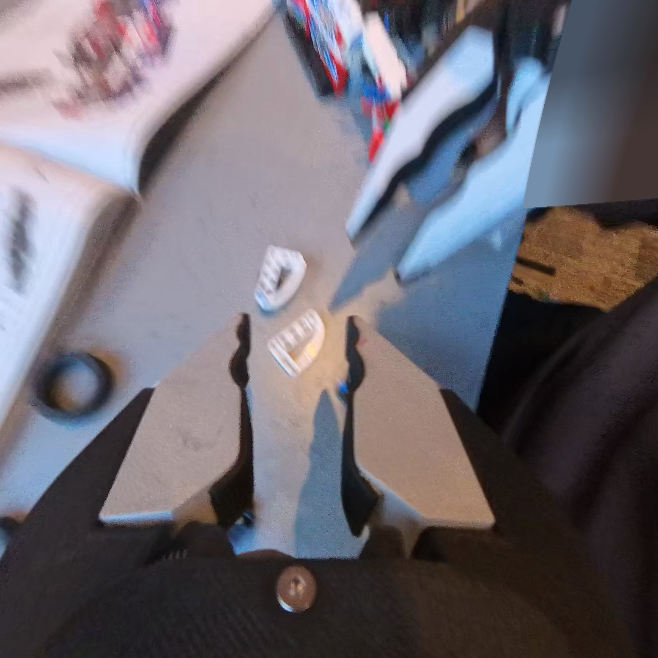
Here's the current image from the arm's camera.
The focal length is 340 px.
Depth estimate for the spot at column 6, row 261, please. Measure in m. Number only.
0.196
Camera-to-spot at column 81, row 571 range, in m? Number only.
0.049
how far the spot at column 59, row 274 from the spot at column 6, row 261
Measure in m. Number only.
0.036
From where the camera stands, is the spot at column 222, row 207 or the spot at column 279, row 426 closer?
spot at column 279, row 426
